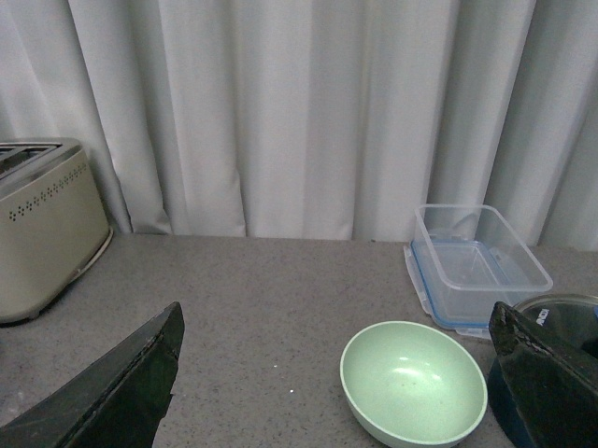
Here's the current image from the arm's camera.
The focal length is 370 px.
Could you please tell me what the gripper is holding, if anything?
Nothing; it appears empty.
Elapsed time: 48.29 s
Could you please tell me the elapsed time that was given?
48.29 s
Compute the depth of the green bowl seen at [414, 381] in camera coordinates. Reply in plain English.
It's about 40.6 cm away.
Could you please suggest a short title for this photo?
Tabletop with containers and an appliance
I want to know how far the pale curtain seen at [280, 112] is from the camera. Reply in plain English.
I'd estimate 55.8 cm.
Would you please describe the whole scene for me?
A grey-brown tabletop stands in front of a pale, pleated curtain. A cream-coloured appliance with a metallic top, possibly a toaster, is on the left, while a pale green bowl, a clear plastic container and a dark round container are on the right. Two dark gripper fingers reach in from the lower corners.
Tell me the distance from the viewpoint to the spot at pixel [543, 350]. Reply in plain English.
8.1 cm from the camera.
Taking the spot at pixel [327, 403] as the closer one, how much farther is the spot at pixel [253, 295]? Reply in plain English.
14.9 cm, approximately.
